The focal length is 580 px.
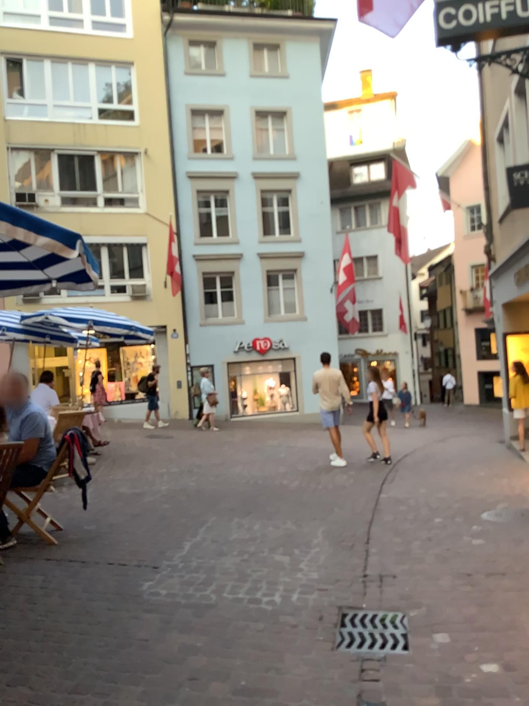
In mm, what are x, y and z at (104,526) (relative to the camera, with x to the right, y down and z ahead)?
(-1328, 1518, 4855)

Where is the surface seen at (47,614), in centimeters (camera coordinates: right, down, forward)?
(-120, 149, 321)

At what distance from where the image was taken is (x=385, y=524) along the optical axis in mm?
4789

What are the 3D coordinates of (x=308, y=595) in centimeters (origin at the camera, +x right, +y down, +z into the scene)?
(27, 150, 348)

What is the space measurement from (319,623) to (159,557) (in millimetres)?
1455

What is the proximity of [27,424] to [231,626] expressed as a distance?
94.2 inches

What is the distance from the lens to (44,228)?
2734 mm

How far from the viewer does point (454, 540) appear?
4.29 metres

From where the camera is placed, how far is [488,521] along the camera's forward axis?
4.64 m

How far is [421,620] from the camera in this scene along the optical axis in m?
3.10

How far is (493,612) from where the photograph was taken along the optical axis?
3.12 metres

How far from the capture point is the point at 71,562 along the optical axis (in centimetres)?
402

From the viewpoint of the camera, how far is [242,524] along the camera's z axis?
4.89 metres

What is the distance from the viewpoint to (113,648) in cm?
285

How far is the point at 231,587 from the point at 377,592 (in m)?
0.89
